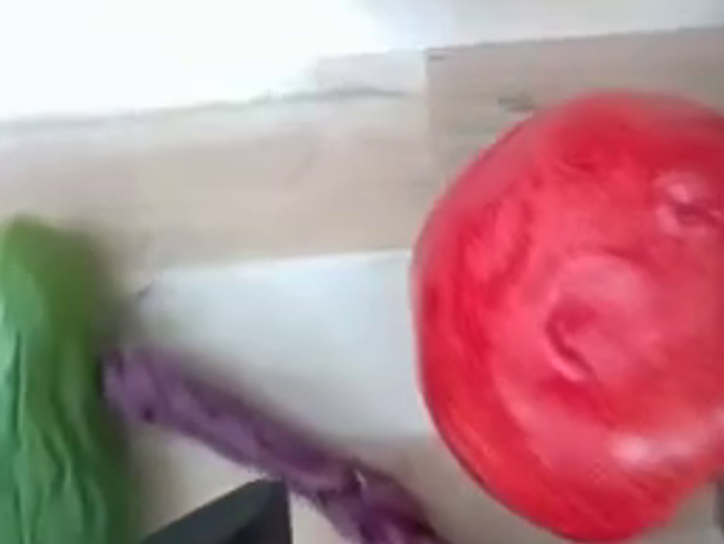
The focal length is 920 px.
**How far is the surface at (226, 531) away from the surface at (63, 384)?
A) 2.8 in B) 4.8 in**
B

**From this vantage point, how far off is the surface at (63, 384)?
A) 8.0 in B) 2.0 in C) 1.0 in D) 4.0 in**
A

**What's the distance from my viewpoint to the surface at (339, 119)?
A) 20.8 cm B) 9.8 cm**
A

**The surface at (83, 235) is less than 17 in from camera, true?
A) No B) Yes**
B

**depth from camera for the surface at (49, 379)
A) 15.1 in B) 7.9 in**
B

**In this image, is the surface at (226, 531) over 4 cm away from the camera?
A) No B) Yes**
B

